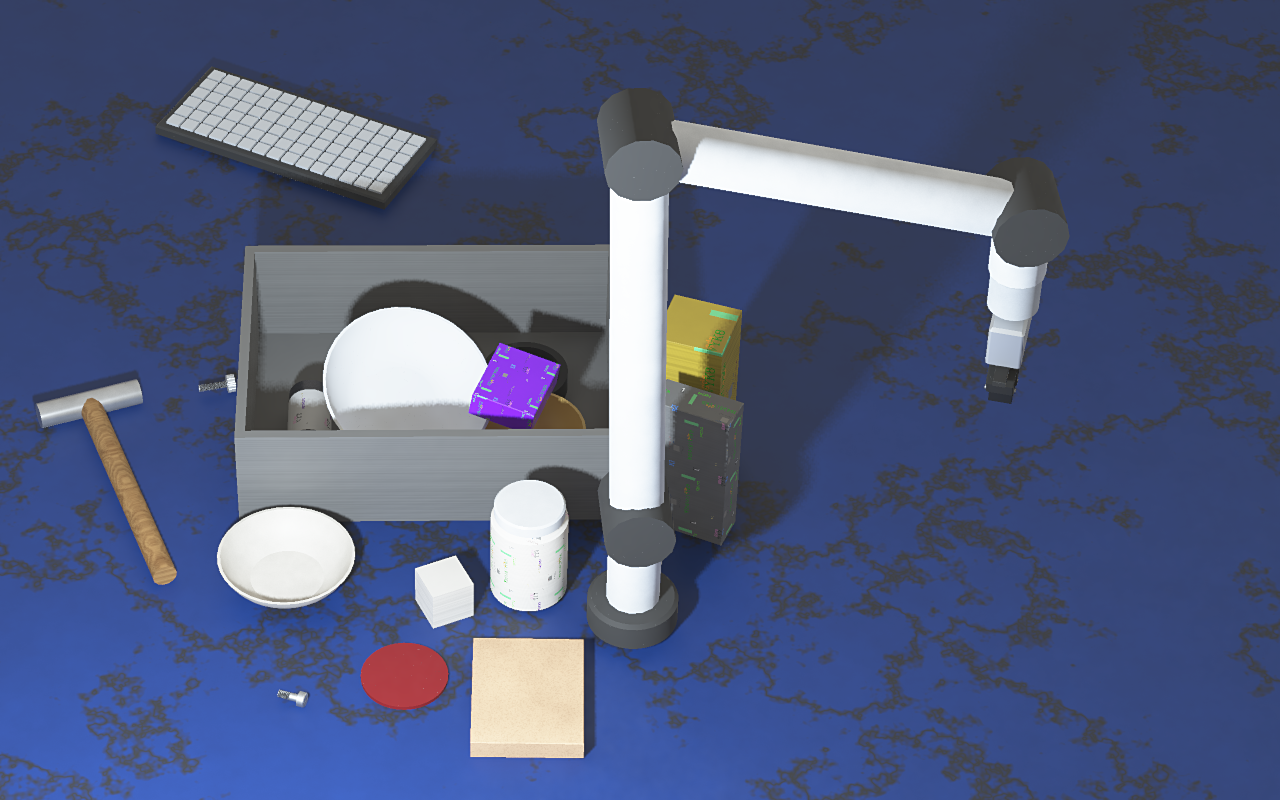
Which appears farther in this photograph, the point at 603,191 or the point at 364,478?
the point at 603,191

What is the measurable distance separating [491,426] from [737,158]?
683 millimetres

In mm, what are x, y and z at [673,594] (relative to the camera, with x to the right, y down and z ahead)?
(34, 195, 3575)

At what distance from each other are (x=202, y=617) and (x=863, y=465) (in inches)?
28.36

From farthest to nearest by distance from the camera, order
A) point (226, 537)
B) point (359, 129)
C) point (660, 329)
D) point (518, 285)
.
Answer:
1. point (359, 129)
2. point (518, 285)
3. point (226, 537)
4. point (660, 329)

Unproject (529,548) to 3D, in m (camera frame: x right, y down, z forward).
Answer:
(-0.110, 0.147, 3.530)

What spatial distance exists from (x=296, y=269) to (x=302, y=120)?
0.368m

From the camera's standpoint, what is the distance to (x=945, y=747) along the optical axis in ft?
11.427

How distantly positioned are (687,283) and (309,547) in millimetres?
588

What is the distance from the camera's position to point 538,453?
3.631 m

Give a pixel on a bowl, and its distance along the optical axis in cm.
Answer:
(286, 557), 363.8 cm

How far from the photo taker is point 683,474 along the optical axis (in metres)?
3.633

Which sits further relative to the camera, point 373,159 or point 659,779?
point 373,159

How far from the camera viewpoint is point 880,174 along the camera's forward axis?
3217mm

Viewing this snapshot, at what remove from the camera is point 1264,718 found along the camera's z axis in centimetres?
352.5

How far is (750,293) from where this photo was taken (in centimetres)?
397.1

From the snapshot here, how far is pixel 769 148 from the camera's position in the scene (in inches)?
125.58

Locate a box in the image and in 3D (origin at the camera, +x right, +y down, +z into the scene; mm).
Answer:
[527,698], at (-110, 292, 3483)

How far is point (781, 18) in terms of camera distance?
14.270 ft
